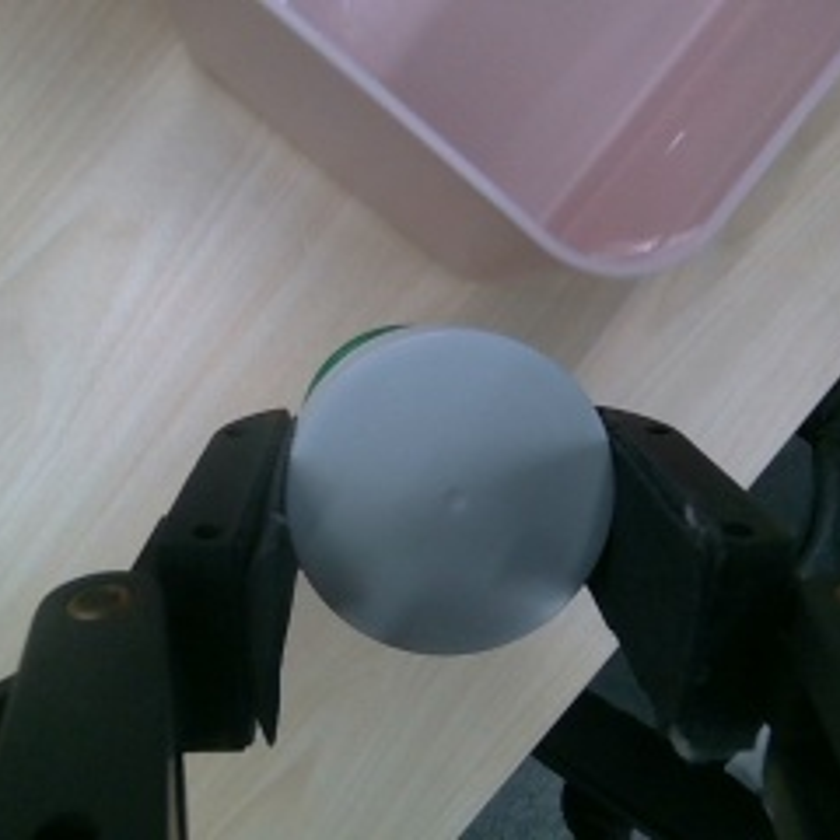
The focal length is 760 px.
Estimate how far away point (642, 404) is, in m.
0.291
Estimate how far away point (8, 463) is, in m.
0.270
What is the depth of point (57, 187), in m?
0.259
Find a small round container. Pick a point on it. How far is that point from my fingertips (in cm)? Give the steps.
Where the fingertips would meet: at (432, 470), depth ≈ 11.4 cm
Small round container: at (449, 488), depth ≈ 9.0 cm
Ahead = object depth - fingertip depth = 9.0 - 11.4 = -2.4 cm
Right of the fingertips ≈ 0.0 cm
Down from the fingertips ≈ 0.1 cm
Distance = √(ahead² + right² + down²) = √((-2.4)² + 0.0² + 0.1²) = 2.4 cm
